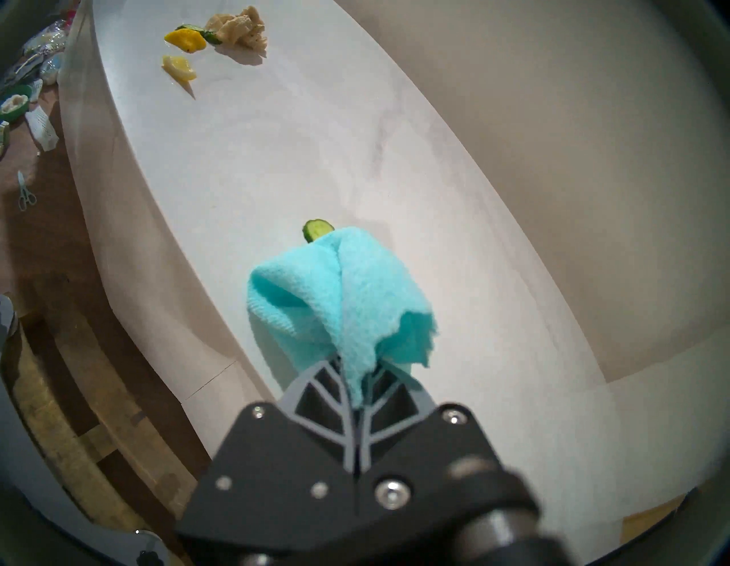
Question: For my depth test, please say which of point x=115, y=92 and the cloth at x=336, y=293 is the farther object.
Answer: point x=115, y=92

Question: Estimate the distance between the camera and point x=565, y=258. Measure in millimeters.
Answer: 896

Question: Say which is more distant from the camera: point x=336, y=307 or point x=599, y=88.
Answer: point x=599, y=88

